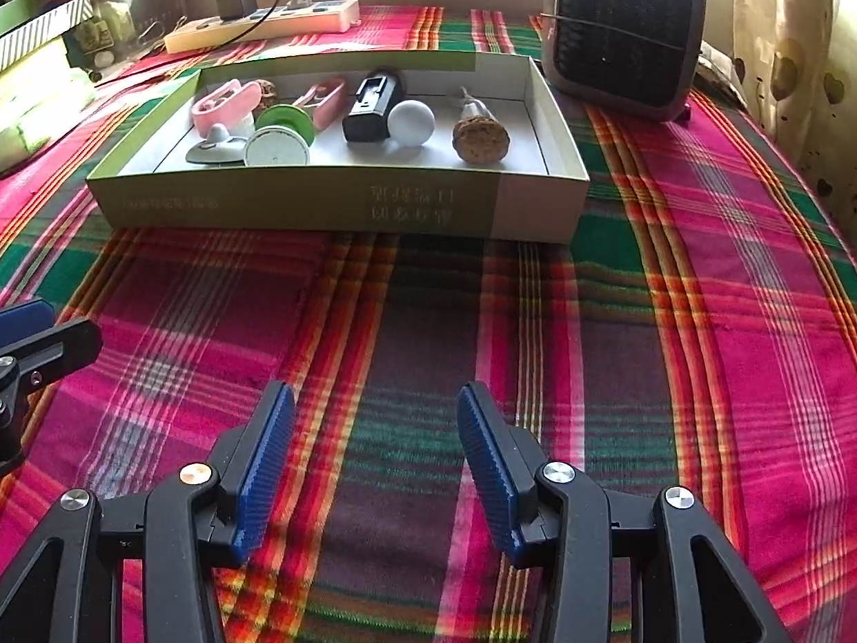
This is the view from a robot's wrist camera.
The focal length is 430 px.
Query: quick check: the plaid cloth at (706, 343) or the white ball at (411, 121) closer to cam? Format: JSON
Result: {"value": "plaid cloth"}
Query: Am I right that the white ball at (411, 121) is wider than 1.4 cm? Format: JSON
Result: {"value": true}
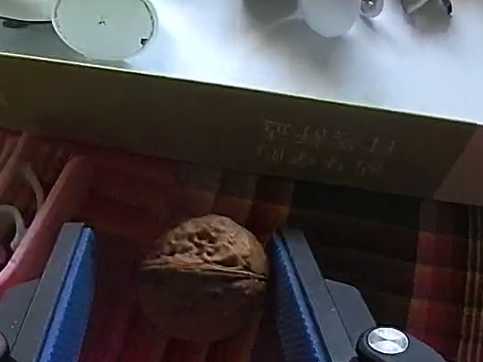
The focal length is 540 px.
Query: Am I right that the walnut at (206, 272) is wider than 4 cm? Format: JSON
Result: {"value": false}
